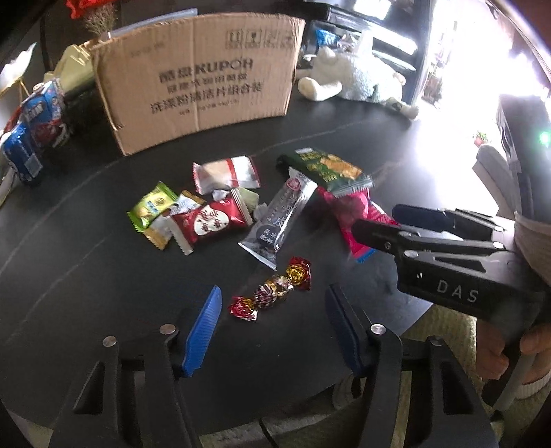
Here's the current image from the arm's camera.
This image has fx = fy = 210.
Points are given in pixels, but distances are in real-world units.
Point [371, 285] and point [168, 307] sit about 164mm from each other.
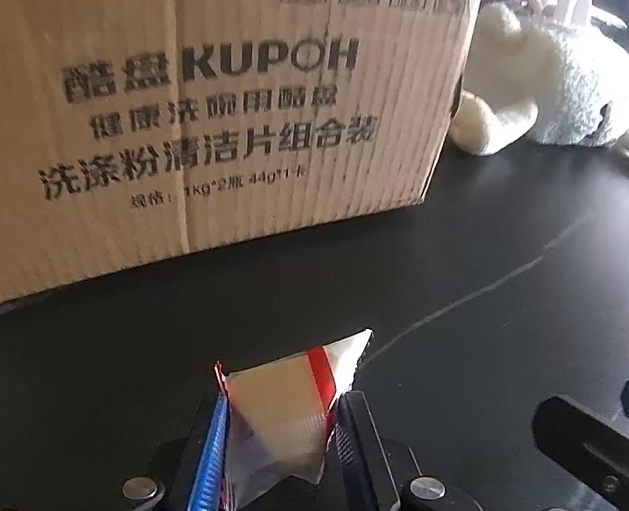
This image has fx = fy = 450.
Point [428, 68] and point [136, 489] sit about 180mm from each other.
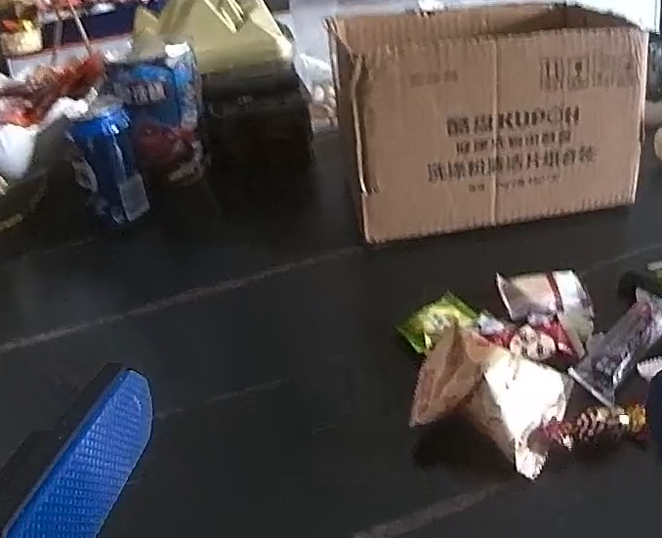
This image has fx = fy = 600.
Point [420, 393] and point [580, 210] sit about 244mm from each other.
